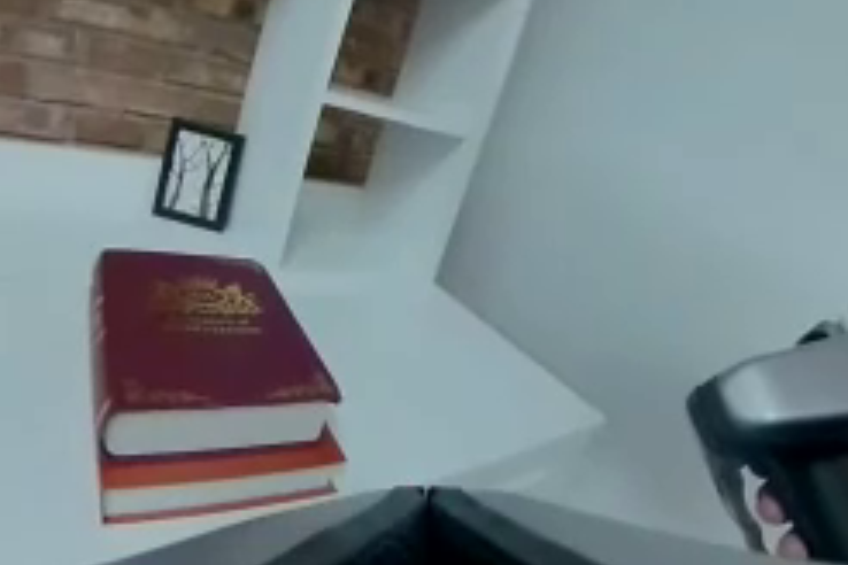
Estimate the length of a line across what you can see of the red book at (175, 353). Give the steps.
Real size ≈ 15.8 cm
Edges: (94, 353), (315, 353)
Apparent size = 315 − 94 = 221 px
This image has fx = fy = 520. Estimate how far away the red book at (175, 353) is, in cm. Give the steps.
Depth = focal length × real size / apparent size = 520 × 15.8 / 221 = 37.2 cm
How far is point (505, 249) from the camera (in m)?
1.15
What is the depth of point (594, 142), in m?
0.99
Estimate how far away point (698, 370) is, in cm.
81.6
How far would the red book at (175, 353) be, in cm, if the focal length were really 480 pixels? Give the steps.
Depth = focal length × real size / apparent size = 480 × 15.8 / 221 = 34.3 cm
